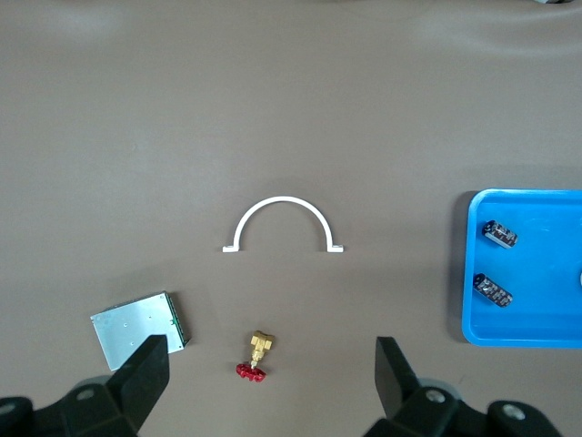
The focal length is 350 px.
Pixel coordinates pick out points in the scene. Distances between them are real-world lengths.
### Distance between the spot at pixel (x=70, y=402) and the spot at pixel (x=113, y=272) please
0.561 metres

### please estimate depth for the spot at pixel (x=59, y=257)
0.602 metres

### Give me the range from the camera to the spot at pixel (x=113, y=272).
0.605 metres

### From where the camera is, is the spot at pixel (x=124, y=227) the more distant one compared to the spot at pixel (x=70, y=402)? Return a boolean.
True

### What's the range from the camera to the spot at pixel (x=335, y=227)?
0.602 metres

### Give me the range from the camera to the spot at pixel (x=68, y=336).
0.611 metres

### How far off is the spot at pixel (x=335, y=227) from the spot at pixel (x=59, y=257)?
0.477 metres

